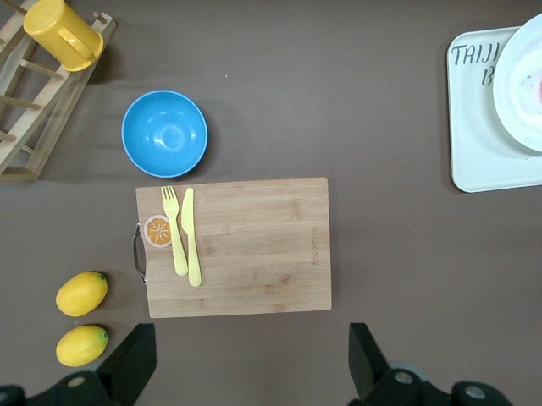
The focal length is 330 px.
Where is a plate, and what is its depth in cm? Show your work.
Location: (518, 69)
Endpoints: (517, 31), (517, 139)
Apparent span = 139 - 31 = 108 px
Actual span: about 17.4 cm
Depth = focal length * actual span / apparent span = 330 * 17.4 / 108 = 53.2 cm
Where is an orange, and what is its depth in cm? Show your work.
Location: (157, 233)
Endpoints: (157, 215), (157, 247)
Apparent span = 247 - 215 = 32 px
Actual span: about 5.6 cm
Depth = focal length * actual span / apparent span = 330 * 5.6 / 32 = 57.7 cm
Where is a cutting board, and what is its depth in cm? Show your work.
Location: (262, 230)
Endpoints: (144, 252), (329, 244)
Apparent span = sqrt((329 - 144)^2 + (252 - 244)^2) = 185 px
Actual span: about 32.3 cm
Depth = focal length * actual span / apparent span = 330 * 32.3 / 185 = 57.6 cm
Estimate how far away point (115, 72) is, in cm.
54.9
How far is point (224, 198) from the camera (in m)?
0.563
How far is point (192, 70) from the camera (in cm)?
54.8
